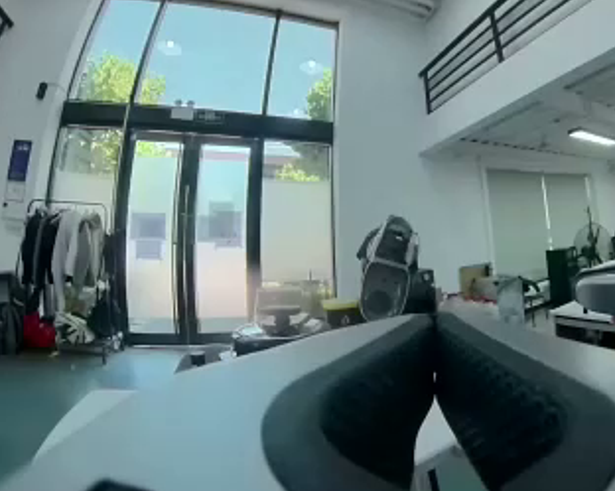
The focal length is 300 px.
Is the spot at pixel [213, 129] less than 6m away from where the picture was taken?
Yes
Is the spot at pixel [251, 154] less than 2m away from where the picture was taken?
No
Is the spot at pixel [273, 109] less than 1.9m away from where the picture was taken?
No
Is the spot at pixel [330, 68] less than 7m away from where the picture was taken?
Yes
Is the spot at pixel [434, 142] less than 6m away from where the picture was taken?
Yes
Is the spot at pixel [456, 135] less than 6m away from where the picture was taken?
Yes
